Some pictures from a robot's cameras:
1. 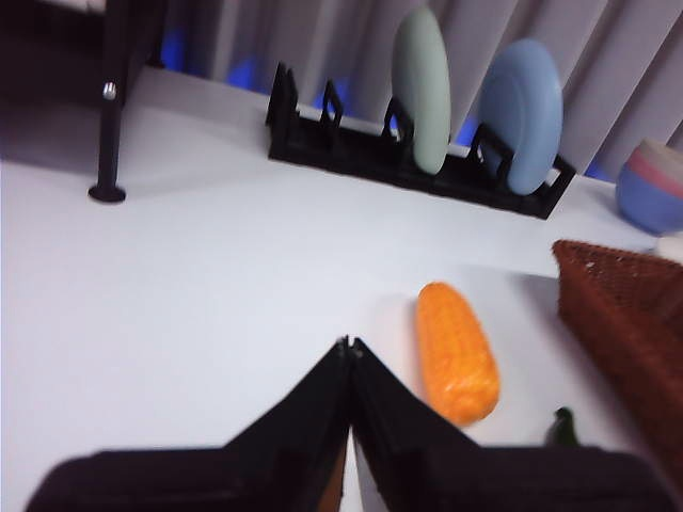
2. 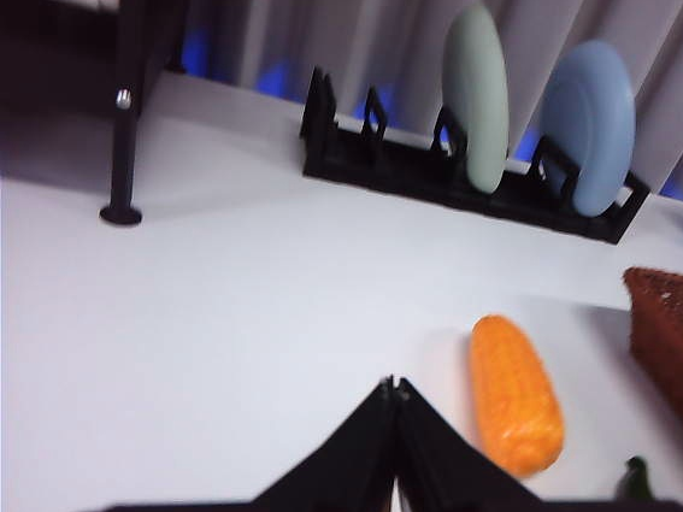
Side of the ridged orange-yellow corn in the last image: right.
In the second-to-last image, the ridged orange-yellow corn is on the right.
